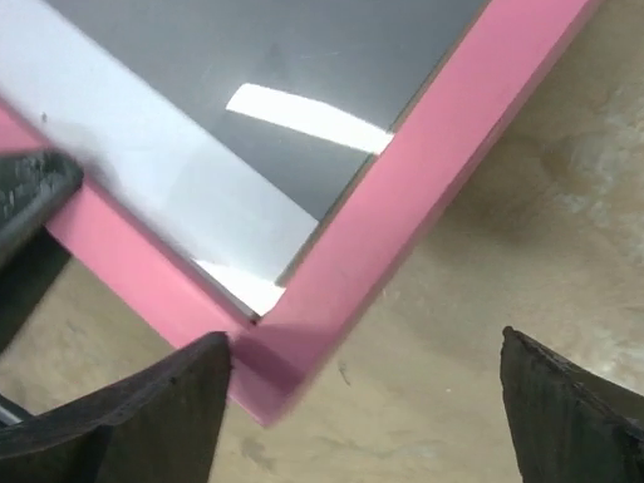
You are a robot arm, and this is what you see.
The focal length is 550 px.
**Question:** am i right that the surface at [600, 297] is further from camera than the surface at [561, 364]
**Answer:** Yes

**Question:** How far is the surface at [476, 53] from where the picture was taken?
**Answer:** Approximately 14.5 centimeters

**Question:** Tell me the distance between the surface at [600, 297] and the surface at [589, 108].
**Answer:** Approximately 7.1 centimeters

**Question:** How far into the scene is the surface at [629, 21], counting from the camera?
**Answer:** Approximately 17.8 centimeters

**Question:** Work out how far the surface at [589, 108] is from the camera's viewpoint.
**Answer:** Approximately 18.9 centimeters

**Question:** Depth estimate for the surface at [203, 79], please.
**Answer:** Approximately 17.9 centimeters

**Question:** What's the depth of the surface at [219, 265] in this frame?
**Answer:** Approximately 16.9 centimeters

